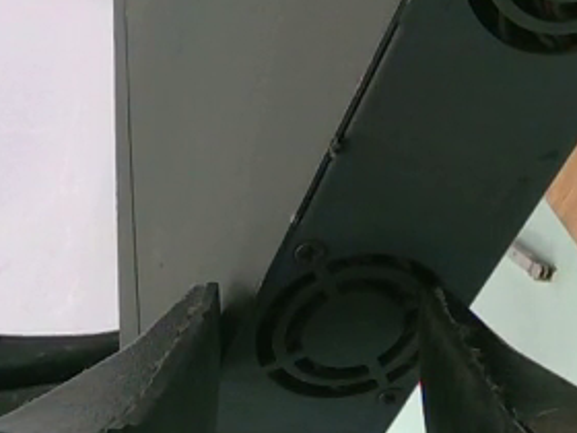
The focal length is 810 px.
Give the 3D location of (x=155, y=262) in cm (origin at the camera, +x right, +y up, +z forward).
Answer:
(-3.5, -1.2, 21.7)

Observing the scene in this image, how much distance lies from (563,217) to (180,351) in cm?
44.3

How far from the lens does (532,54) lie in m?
0.12

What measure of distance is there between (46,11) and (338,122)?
3.144 ft

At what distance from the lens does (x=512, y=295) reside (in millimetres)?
562

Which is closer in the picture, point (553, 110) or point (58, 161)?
point (553, 110)

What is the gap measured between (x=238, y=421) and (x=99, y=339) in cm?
15.7

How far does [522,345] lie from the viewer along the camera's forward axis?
542 mm

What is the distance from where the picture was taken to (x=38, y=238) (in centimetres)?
98.0

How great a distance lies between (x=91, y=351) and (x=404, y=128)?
204 millimetres

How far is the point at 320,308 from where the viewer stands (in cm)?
14.8

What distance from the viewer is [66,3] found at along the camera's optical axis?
1011 mm

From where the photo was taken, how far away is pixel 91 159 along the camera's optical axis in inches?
39.83

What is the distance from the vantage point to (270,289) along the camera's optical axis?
0.470 ft

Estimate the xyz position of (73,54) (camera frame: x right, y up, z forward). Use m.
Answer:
(-0.269, 0.203, 1.010)

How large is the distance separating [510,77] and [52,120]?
36.80 inches

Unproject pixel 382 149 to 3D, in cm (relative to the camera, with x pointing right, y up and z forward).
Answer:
(1.5, 1.1, 12.8)

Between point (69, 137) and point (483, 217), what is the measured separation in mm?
919

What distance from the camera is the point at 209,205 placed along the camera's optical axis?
7.18 inches
